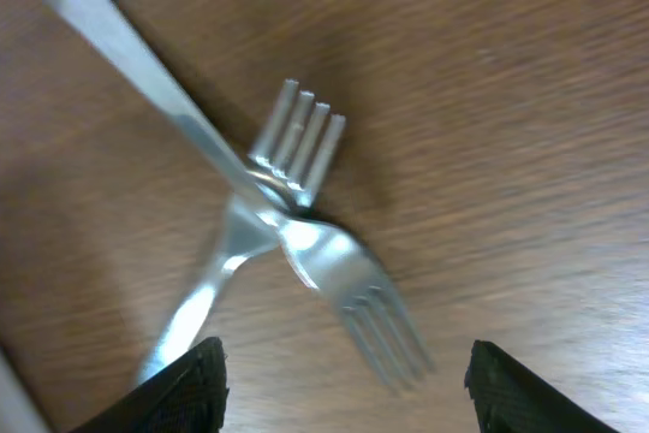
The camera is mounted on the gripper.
Could you tell me the side and height adjustment to line the gripper up with the fork at pixel (x=292, y=173)? Use centimeters.
Slide 2 cm left and 3 cm up.
